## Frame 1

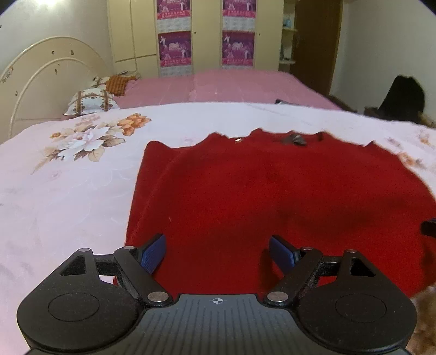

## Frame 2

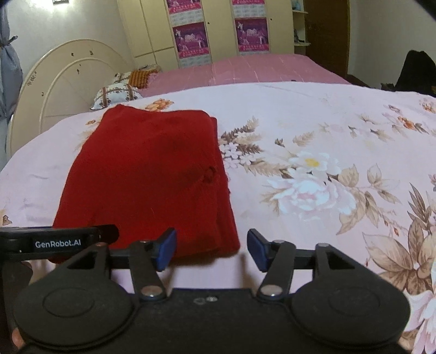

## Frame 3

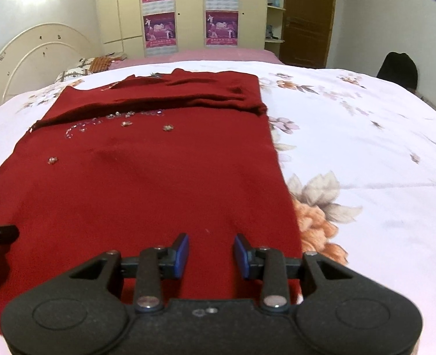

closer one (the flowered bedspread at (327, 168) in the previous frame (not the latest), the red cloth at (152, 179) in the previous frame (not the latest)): red cloth
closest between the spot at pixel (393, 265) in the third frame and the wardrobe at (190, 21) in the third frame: spot at pixel (393, 265) in the third frame
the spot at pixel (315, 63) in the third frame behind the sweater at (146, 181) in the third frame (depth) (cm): 256.6
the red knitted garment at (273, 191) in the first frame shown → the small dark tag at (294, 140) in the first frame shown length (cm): 14.8
